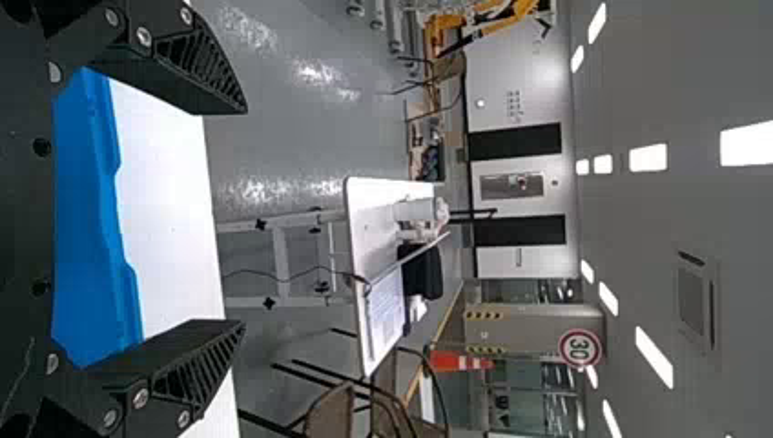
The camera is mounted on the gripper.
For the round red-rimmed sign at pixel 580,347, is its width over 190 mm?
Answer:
yes
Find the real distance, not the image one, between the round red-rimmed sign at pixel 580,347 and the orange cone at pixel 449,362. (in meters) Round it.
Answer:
around 1.51 m
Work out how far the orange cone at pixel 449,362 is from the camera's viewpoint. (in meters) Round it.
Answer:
around 4.73 m
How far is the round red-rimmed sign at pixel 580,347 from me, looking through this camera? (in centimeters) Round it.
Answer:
around 448 cm
